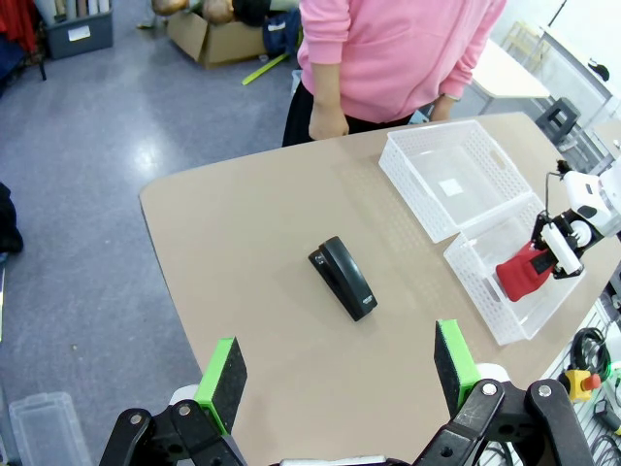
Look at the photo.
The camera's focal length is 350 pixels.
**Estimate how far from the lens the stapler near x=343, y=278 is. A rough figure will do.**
Estimated at 46 centimetres.

